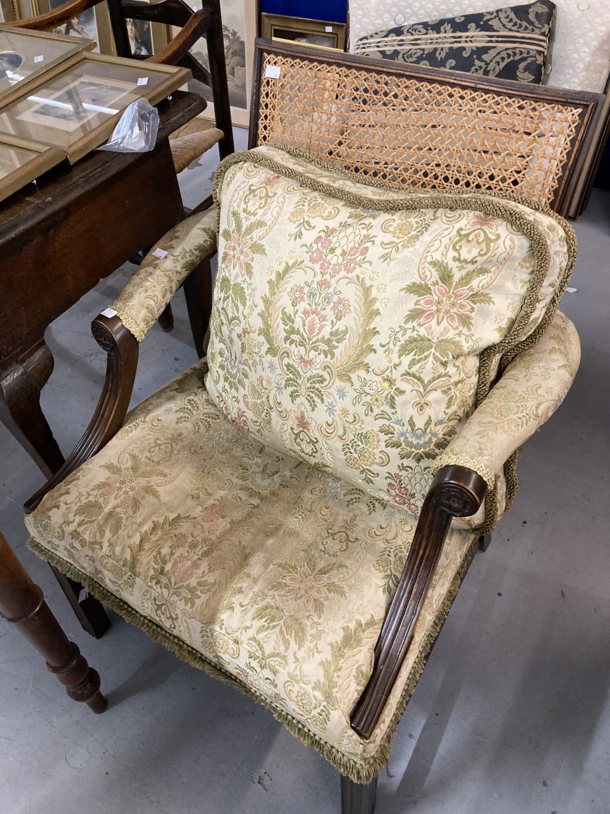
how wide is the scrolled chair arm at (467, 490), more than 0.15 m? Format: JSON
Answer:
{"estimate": false}
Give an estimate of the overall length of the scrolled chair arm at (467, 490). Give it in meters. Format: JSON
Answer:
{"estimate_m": 0.6}
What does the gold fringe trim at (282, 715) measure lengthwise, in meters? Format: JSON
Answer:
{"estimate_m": 0.6}
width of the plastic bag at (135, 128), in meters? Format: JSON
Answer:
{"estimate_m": 0.1}
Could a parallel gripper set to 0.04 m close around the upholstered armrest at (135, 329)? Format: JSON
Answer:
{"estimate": false}
